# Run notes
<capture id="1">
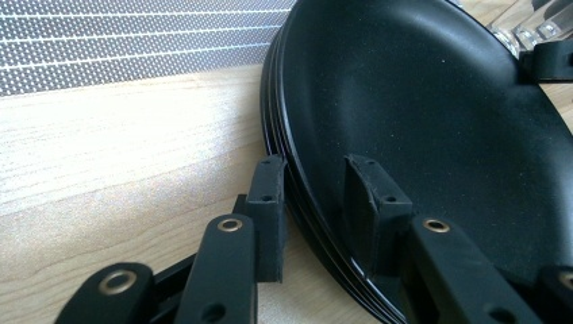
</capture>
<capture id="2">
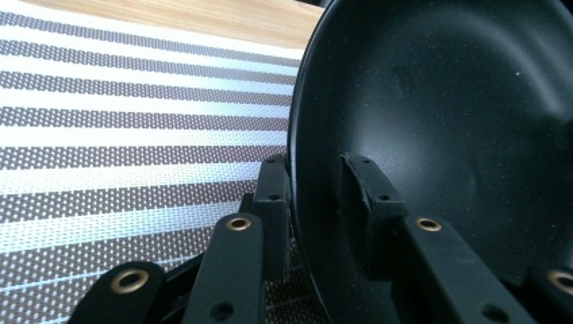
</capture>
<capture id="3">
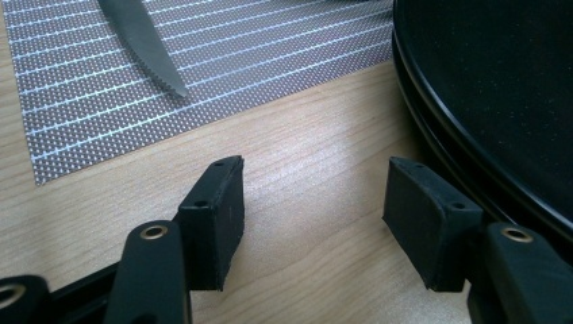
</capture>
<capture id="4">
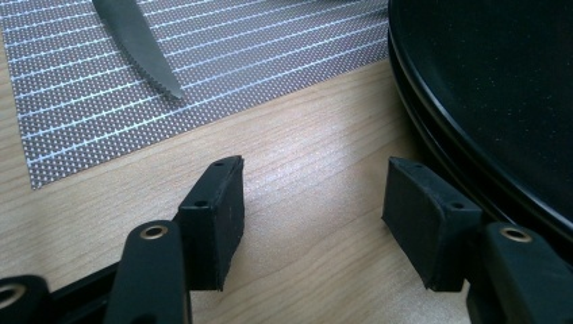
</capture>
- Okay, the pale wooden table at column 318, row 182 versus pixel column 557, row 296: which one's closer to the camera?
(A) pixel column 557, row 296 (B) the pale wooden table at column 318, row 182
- A
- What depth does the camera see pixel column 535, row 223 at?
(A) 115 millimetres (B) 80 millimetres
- B
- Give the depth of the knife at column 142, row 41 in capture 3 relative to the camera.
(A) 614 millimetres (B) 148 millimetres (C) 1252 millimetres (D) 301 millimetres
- B
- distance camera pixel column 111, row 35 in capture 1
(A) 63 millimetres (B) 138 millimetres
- B
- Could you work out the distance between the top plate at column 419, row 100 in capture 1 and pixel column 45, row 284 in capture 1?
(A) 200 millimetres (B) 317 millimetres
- A
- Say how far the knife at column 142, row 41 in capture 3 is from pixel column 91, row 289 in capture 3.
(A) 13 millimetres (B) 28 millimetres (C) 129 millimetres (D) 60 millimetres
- C
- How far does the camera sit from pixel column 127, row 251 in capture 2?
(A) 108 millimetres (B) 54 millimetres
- A
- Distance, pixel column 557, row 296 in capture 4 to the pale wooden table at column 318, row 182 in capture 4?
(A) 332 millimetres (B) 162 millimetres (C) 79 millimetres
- C
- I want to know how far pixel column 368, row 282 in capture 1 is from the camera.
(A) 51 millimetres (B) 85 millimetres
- B
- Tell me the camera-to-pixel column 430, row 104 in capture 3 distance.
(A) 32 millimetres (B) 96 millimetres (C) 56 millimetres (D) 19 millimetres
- B
